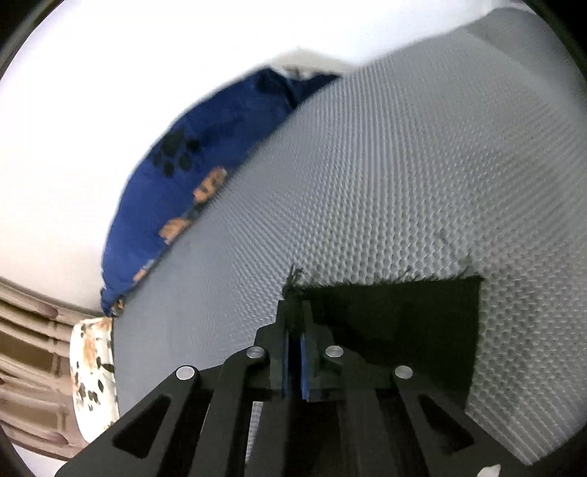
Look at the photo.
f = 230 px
What is the direct line distance between the blue cushion at (204, 160) and the point at (272, 314)? Tell me briefly.

I'd say 7.2 inches.

distance from the point at (219, 65) to the point at (334, 148)? Tell me briefly.

Looks like 7.3 inches.

What's the range from the camera to the blue cushion at (204, 160)? Tell me briefly.

Depth: 9.1 inches.

